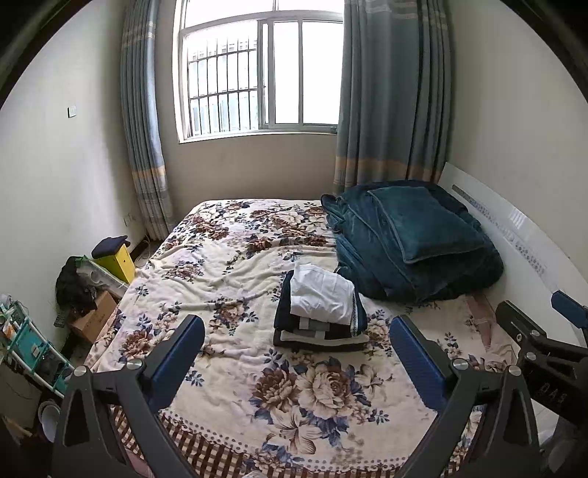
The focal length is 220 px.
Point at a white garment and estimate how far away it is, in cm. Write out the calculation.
Location: (321, 296)
Opposite edges: (290, 286), (354, 301)
Span in the image = sqrt((354 - 290)^2 + (301 - 286)^2) = 66 px
Real span: about 22.1 cm
Depth = focal length * real span / span in the image = 220 * 22.1 / 66 = 73.7 cm
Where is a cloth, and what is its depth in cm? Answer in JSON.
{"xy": [395, 108], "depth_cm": 127.2}
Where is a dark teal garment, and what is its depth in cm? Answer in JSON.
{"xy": [372, 261], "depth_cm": 92.3}
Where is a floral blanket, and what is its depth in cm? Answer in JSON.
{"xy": [252, 404], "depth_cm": 54.1}
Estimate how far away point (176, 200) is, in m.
2.021
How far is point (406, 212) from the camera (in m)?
0.965
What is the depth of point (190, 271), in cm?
103.5
